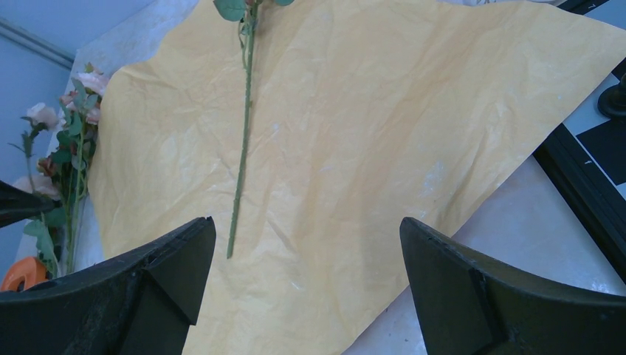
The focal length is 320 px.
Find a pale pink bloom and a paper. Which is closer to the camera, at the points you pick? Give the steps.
Pale pink bloom: pixel (40, 112), depth ~ 57.6 cm
Paper: pixel (413, 92), depth ~ 28.4 cm
Compare the depths: 28.4 < 57.6
Closer to the camera: paper
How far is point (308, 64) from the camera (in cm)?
36.8
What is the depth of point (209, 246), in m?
0.14
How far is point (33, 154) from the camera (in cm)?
70.9
